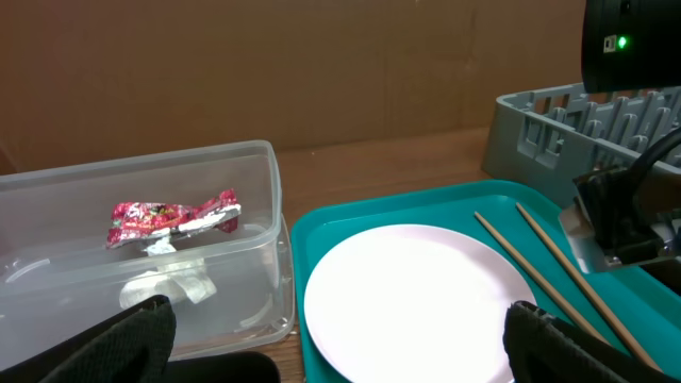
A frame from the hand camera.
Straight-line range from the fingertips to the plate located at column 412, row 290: 23.2 cm.
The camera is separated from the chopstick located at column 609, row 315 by 27.4 cm.
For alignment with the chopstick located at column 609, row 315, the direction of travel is right.
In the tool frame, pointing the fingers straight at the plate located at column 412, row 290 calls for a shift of 6.4 cm right and 14.4 cm down.
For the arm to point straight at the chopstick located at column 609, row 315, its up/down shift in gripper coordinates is 13.7 cm down.
